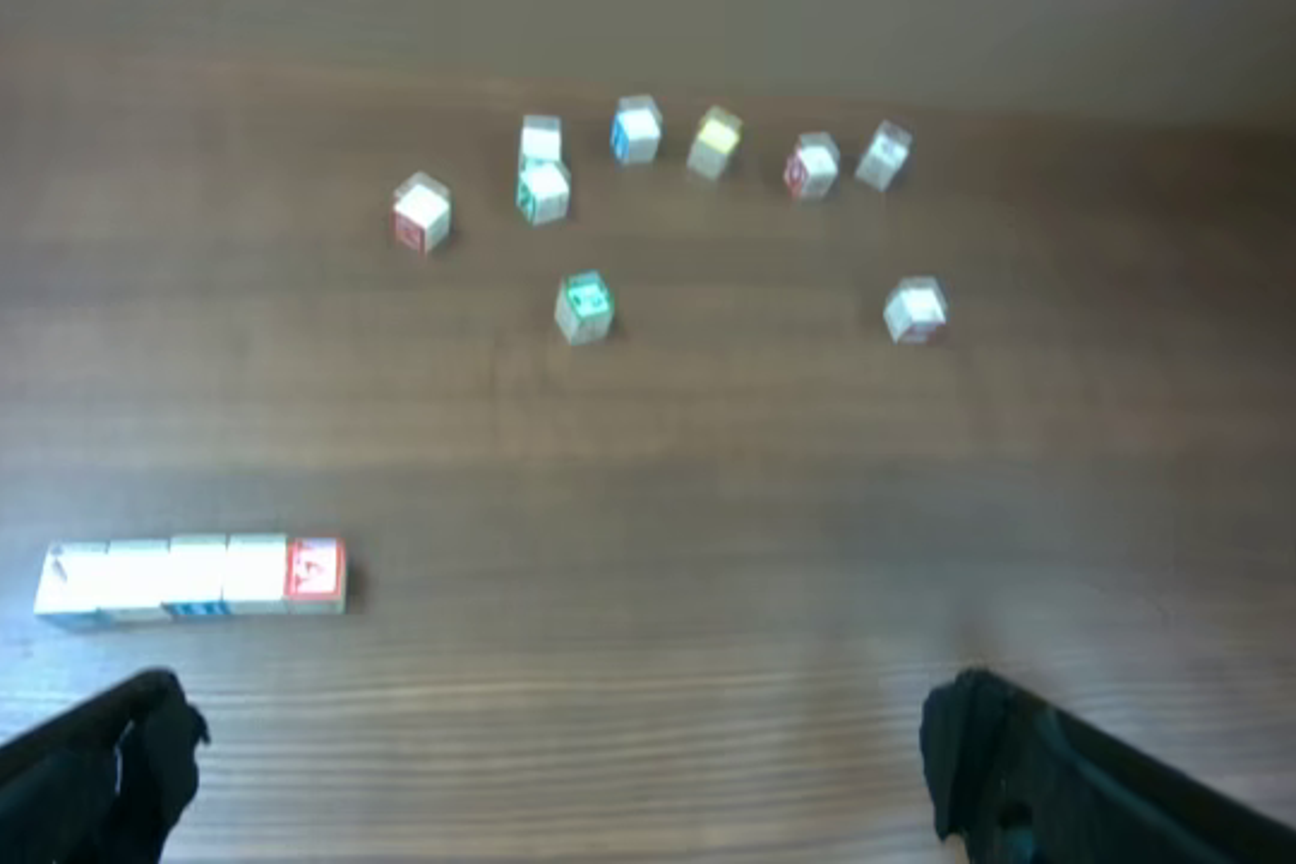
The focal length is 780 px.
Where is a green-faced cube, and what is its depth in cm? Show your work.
Position in the image: (718, 140)
Opposite edges: (698, 174), (728, 114)
Size in the image = sqrt((728 - 698)^2 + (174 - 114)^2) = 67 px
Physical size: about 5.4 cm
Distance = focal length * physical size / size in the image = 780 * 5.4 / 67 = 62.9 cm
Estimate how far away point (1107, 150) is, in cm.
78.3
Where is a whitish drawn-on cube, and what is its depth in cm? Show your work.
Position in the image: (584, 301)
Opposite edges: (573, 276), (594, 339)
Size in the image = sqrt((594 - 573)^2 + (339 - 276)^2) = 66 px
Physical size: about 4.7 cm
Distance = focal length * physical size / size in the image = 780 * 4.7 / 66 = 55.5 cm
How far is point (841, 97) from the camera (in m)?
0.75
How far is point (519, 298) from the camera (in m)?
0.57
